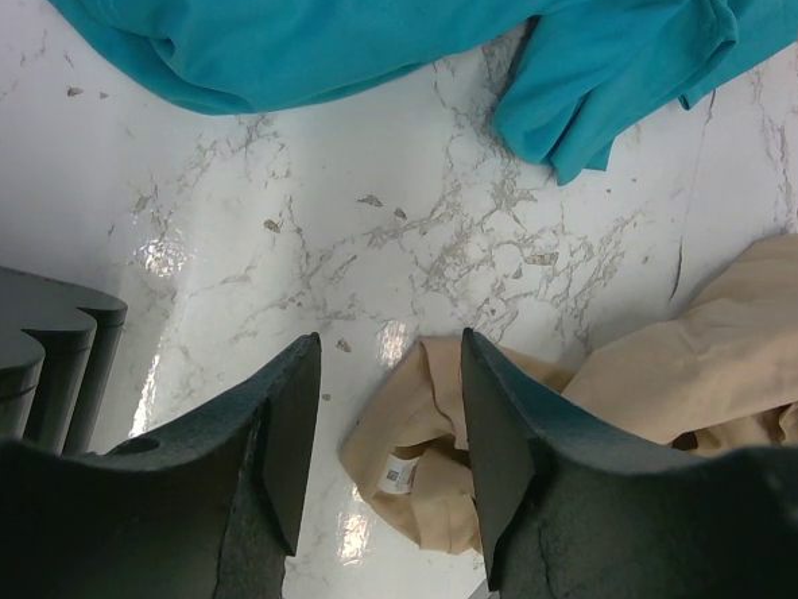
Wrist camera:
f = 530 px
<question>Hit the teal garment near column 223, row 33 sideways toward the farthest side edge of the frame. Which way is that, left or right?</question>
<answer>right</answer>
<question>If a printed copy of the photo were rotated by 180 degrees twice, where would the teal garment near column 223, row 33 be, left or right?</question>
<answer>left</answer>
